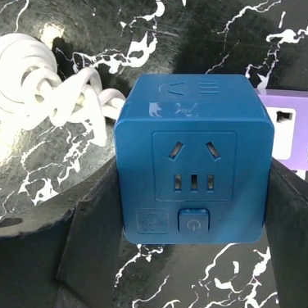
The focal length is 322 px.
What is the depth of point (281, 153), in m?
0.209
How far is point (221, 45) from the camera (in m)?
0.231
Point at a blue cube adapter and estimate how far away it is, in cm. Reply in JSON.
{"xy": [193, 133], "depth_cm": 11.6}
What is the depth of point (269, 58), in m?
0.231
